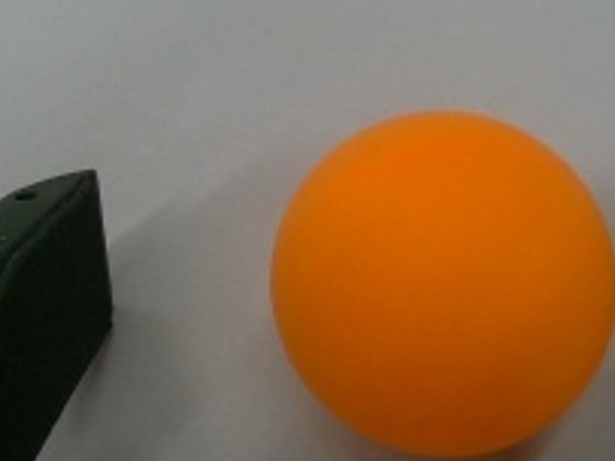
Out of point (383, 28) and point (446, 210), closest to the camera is point (446, 210).
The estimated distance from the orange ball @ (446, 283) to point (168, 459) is 4.9 centimetres.
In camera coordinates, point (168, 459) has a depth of 9.2 centimetres.
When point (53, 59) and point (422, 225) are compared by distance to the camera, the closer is point (422, 225).
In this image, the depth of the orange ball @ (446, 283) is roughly 6.7 centimetres.
